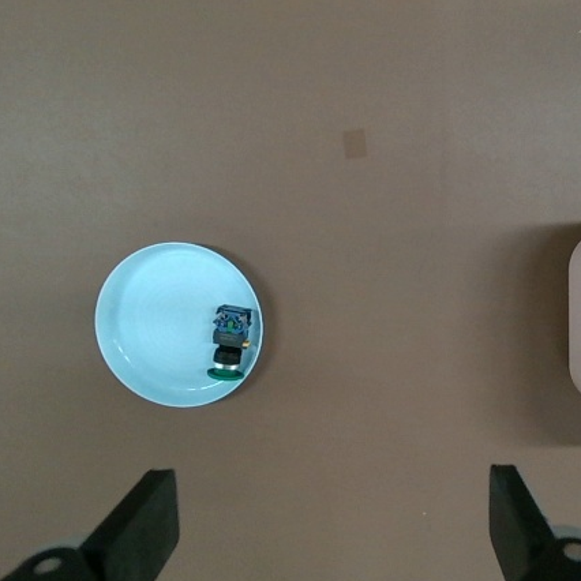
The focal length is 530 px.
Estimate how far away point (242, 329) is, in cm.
57.1
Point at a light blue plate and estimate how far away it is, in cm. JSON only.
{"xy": [161, 298], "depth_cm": 59.0}
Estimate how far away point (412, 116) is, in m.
0.562
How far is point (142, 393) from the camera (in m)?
0.588
